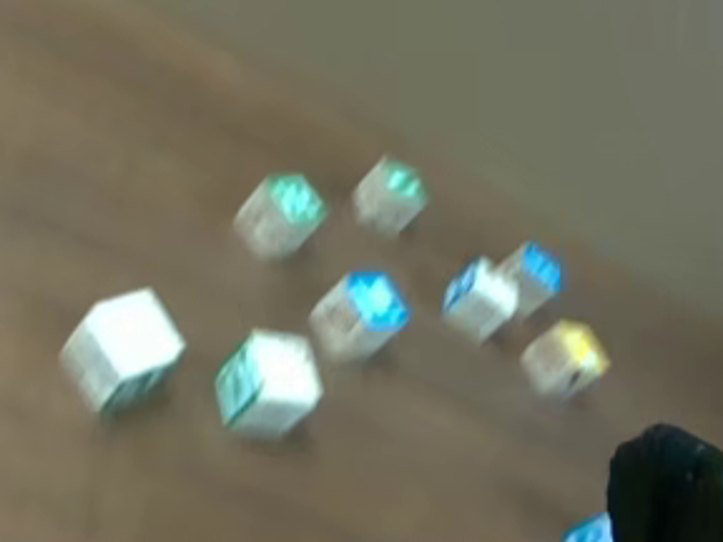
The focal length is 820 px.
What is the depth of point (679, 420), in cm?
55.9
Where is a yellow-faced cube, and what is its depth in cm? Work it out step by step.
Position in the image: (566, 357)
Edge pixels: (530, 382), (595, 339)
Span in the image = sqrt((595 - 530)^2 + (382 - 339)^2) = 78 px
True span: about 4.8 cm
Distance from the camera = focal length * true span / span in the image = 820 * 4.8 / 78 = 50.5 cm
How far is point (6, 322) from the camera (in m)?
0.322
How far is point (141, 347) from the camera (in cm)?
31.0
